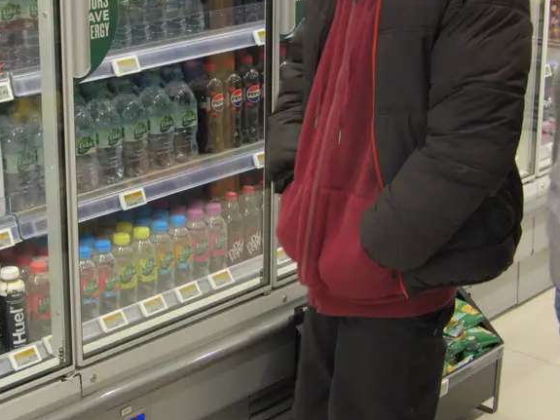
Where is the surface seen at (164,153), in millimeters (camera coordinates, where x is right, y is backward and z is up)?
(-367, -3471, 178)

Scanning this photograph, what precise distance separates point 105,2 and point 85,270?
826mm

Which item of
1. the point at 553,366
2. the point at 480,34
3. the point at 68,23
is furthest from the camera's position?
the point at 553,366

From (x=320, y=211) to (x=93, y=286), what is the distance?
1.14 meters

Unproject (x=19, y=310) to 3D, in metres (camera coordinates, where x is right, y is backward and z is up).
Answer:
(-0.72, -2.99, -0.28)

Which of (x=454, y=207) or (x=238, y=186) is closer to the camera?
(x=454, y=207)

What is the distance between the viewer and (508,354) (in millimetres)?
4328

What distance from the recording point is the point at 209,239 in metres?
3.58

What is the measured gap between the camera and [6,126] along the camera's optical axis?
306 cm

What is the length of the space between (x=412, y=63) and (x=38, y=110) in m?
1.30

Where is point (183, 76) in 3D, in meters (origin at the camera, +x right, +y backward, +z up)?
(-0.31, -3.56, 0.44)

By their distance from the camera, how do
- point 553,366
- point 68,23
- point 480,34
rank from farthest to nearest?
point 553,366, point 68,23, point 480,34

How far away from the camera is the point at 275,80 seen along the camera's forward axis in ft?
11.3

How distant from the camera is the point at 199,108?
3573 millimetres

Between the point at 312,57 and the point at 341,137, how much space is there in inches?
10.3

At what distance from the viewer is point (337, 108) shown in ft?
7.43

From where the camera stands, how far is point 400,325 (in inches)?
93.8

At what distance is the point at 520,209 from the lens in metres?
2.39

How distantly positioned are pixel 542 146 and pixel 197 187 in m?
1.97

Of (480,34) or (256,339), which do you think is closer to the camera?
(480,34)

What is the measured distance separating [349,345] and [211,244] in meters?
1.25

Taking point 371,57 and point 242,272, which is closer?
point 371,57

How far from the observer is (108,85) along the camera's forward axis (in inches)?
135
